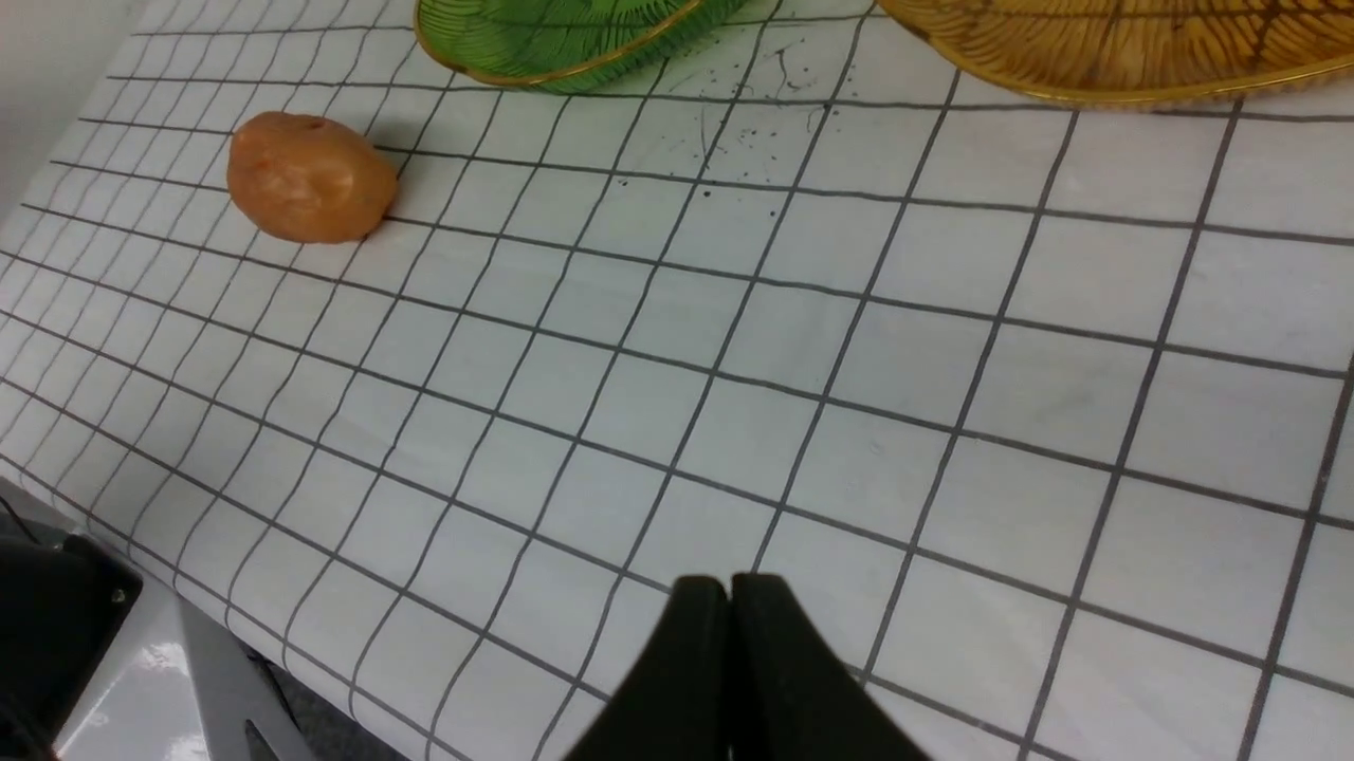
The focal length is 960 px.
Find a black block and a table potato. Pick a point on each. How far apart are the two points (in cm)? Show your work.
Black block: at (54, 623), depth ~ 43.7 cm
Table potato: at (308, 178), depth ~ 45.7 cm
Difference in the image plane ~ 23.3 cm
Depth difference = 45.7 - 43.7 = 2.0 cm
Total distance = sqrt(difference in the image plane**2 + depth difference**2) = sqrt(23.3**2 + 2.0**2) = 23.4 cm
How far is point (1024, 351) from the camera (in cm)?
30.2
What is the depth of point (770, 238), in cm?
37.0
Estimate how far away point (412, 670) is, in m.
0.369
